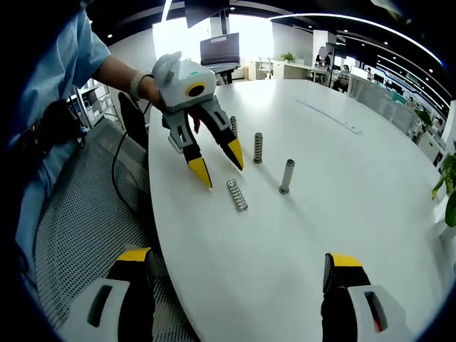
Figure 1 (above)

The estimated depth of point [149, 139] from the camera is 15.1 inches.
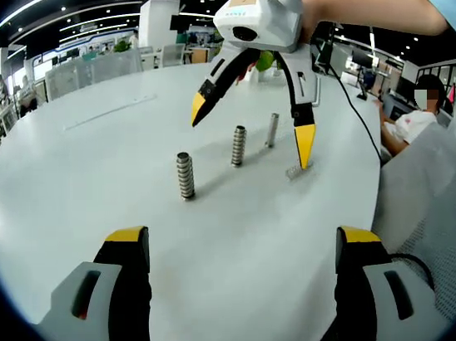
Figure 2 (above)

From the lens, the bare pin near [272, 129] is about 10.4 inches away.
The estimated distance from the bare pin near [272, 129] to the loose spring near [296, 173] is 3.2 inches.
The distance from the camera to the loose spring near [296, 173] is 9.0 inches.
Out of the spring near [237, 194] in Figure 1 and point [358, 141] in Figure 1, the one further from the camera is point [358, 141] in Figure 1.
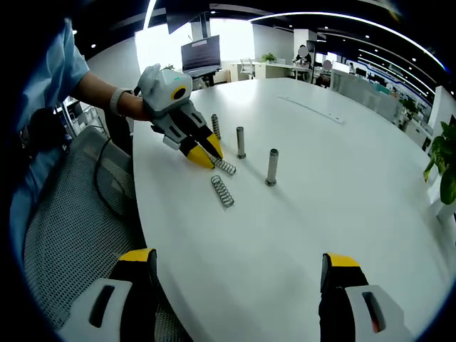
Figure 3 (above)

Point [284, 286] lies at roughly 5.0 inches from the camera.
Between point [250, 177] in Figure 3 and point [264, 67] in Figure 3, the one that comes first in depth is point [250, 177] in Figure 3.
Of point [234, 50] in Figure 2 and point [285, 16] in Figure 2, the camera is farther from point [234, 50] in Figure 2.
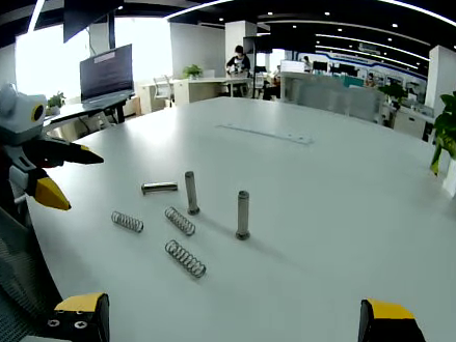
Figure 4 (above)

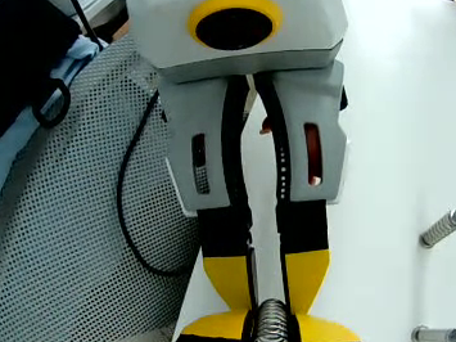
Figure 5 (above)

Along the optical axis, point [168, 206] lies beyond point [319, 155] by 6.0 inches.
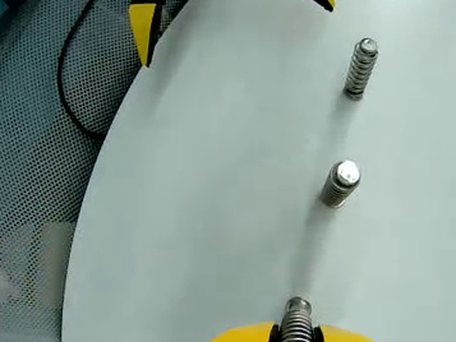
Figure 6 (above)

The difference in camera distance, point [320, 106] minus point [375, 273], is 1.7 inches.
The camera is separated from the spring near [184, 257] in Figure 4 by 8.3 inches.
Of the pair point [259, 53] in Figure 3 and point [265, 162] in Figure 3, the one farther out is point [259, 53] in Figure 3.
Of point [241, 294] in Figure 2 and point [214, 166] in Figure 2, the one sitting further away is point [214, 166] in Figure 2.
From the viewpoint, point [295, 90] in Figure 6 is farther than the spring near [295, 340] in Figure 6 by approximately 4.5 inches.
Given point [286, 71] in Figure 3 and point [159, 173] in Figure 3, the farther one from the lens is point [286, 71] in Figure 3.
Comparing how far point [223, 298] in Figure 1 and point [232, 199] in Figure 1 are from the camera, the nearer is point [223, 298] in Figure 1.
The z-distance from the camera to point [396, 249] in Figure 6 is 5.9 inches.
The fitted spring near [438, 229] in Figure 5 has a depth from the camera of 6.3 inches.
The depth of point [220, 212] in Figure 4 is 11.5 inches.
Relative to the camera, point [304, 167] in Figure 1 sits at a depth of 10.3 inches.
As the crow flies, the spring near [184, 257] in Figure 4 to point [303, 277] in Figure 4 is 4.9 inches.
